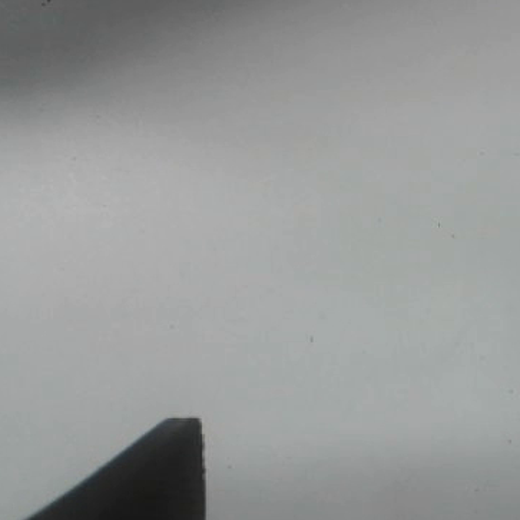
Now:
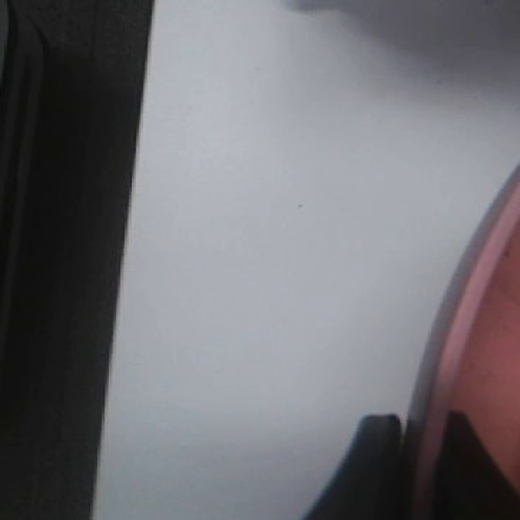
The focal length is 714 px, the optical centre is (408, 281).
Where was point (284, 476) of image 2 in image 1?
out of view
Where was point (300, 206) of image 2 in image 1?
out of view
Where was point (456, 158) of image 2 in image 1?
[30, 180]
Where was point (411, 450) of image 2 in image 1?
on the gripper
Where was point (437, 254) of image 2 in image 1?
[19, 290]
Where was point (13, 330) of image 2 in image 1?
out of view
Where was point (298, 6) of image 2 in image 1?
out of view
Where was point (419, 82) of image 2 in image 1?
out of view
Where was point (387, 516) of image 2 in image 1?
on the gripper
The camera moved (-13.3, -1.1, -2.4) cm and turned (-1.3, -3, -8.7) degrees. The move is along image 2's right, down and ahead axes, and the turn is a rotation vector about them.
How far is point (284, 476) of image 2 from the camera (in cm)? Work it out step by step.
Same point in image 1: out of view, so can't triangulate
Estimated depth ~ 26.4 cm
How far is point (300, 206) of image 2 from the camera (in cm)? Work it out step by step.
Same point in image 1: out of view, so can't triangulate
Estimated depth ~ 27.1 cm
